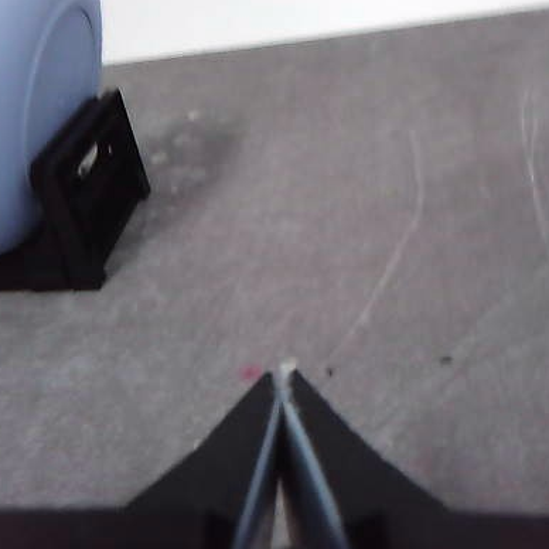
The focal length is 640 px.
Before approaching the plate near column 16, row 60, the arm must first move 0.125 meters to the left and 0.053 meters up.
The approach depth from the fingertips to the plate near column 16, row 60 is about 0.200 meters.
